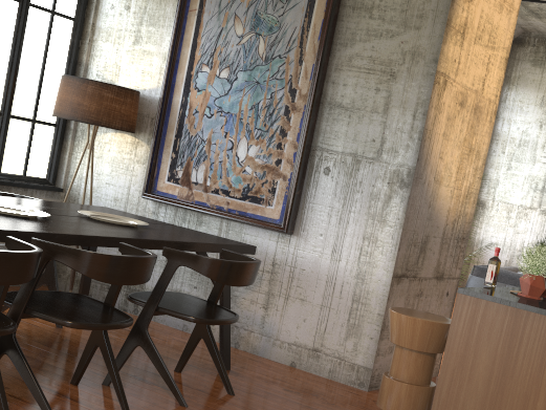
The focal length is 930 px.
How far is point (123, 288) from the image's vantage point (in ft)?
29.4

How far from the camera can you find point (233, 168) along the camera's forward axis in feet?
27.2

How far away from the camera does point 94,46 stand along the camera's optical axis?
30.7 ft

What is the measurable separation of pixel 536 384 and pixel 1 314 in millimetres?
2785

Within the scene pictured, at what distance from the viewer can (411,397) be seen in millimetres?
5256

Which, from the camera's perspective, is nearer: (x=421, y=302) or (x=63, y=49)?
(x=421, y=302)

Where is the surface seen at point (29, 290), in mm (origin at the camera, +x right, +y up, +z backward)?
(-1341, -479, -5219)

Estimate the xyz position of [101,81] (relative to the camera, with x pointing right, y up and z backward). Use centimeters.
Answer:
(-167, 120, -928)

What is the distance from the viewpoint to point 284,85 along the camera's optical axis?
8.06m

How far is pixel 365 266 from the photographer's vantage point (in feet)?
24.9

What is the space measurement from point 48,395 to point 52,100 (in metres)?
4.22

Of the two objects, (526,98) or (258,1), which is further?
(526,98)

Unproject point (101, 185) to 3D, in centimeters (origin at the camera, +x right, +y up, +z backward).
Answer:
(-166, 19, -919)

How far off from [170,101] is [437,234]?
2.75 metres

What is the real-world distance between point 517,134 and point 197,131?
11.4 metres

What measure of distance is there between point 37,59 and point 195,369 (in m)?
3.61

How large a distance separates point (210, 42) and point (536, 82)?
11.4 m

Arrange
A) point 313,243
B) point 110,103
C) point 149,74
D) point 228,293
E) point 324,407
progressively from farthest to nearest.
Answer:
1. point 149,74
2. point 110,103
3. point 313,243
4. point 228,293
5. point 324,407

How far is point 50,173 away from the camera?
30.7 ft

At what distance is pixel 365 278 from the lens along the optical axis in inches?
298

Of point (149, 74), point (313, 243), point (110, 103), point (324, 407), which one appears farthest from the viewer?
point (149, 74)

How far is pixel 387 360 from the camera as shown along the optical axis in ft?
25.2

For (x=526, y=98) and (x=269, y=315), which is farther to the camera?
(x=526, y=98)
